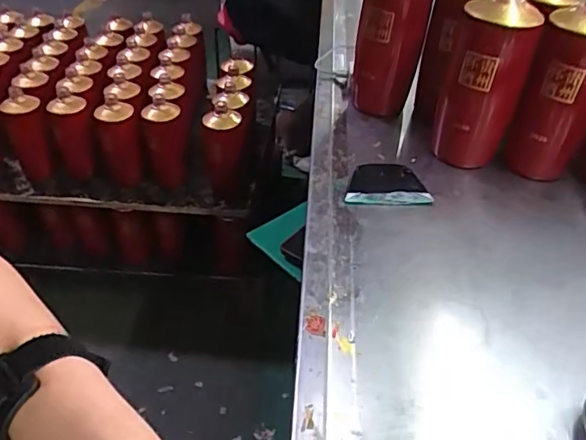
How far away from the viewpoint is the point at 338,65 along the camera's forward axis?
0.843 meters

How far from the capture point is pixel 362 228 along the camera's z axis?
1.752ft

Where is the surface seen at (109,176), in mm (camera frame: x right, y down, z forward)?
(-394, -94, 1141)

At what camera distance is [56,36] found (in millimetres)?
1301

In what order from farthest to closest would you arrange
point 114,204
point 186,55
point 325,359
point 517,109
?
point 186,55, point 114,204, point 517,109, point 325,359

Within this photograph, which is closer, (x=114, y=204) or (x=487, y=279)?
(x=487, y=279)

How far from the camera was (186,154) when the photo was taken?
111.9cm

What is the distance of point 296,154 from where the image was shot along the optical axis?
70.67 inches

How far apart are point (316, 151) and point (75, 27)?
1.035m

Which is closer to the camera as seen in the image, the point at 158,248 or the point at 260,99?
the point at 158,248

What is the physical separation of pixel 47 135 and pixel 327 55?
2.076 ft

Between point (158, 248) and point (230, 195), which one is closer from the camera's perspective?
point (230, 195)

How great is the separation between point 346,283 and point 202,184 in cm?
72.0

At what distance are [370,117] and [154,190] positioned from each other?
574 mm

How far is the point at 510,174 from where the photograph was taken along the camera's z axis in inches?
25.34

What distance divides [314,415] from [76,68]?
1.040 metres

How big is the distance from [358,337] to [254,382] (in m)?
0.821

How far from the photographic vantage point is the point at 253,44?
65.29 inches

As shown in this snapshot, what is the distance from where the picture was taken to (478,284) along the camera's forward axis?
0.477 metres

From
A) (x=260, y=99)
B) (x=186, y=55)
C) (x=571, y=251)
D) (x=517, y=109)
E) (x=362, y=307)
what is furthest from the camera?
(x=260, y=99)

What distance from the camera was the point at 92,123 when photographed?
3.491 feet

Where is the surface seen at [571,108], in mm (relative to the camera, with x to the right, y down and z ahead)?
(308, -123, 590)

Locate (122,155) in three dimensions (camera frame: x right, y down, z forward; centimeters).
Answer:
(-35.0, -13.3, 109.4)
